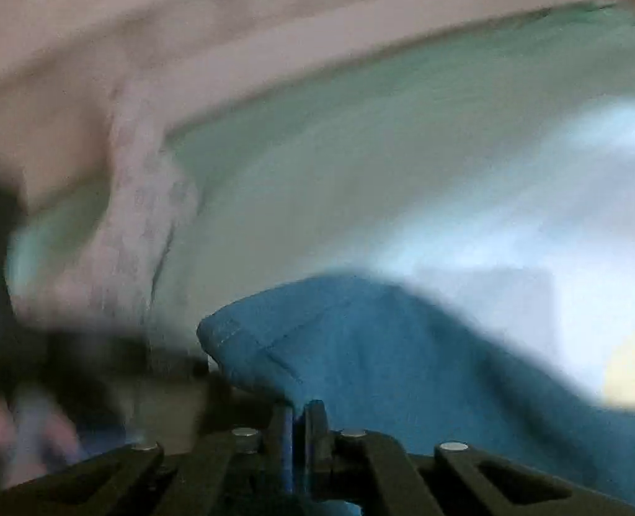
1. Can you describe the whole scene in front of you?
A blue piece of fabric lies just beyond the dark gripper at the bottom of the view. Behind it is a pale green surface that looks like bedding, with a bright patch of light on the right. A pale patterned cloth is on the left, and much of the picture is blurry.
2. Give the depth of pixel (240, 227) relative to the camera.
Approximately 0.435 m.
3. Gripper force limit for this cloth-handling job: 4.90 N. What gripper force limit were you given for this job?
4.90 N
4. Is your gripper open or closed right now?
The gripper's jaws are nearly closed, with blue cloth right at their tips.
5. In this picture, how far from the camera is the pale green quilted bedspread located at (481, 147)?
Approximately 0.455 m.
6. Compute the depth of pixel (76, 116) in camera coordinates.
Approximately 0.524 m.
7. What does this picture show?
It shows a dark gripper at a piece of blue fabric, with a blurry pale green surface and a pale patterned cloth behind it.
